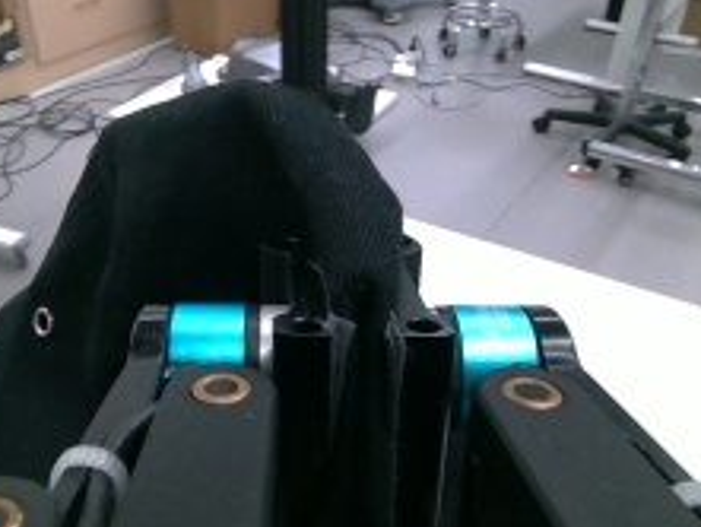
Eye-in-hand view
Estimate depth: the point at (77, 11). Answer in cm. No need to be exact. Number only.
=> 281
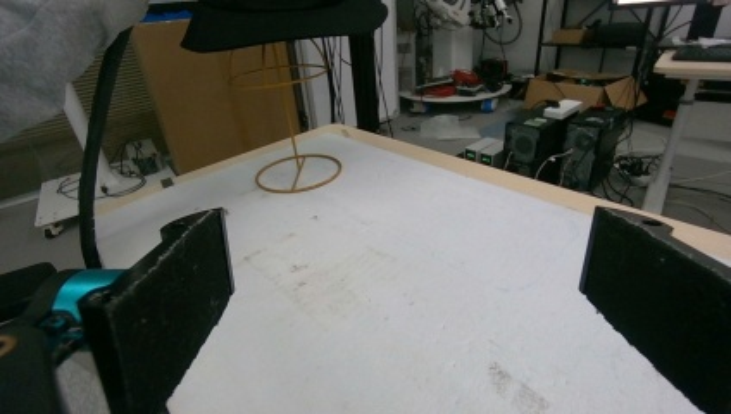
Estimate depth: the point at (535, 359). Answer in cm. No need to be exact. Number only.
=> 32
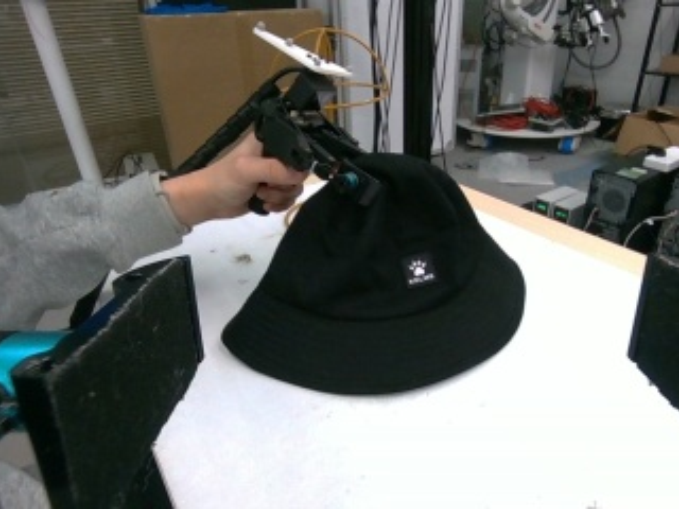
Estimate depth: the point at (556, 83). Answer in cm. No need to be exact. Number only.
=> 355
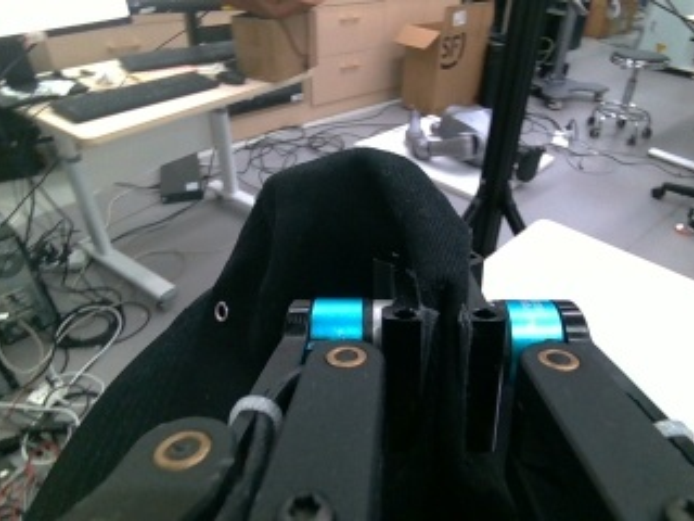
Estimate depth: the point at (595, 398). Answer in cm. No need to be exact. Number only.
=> 6
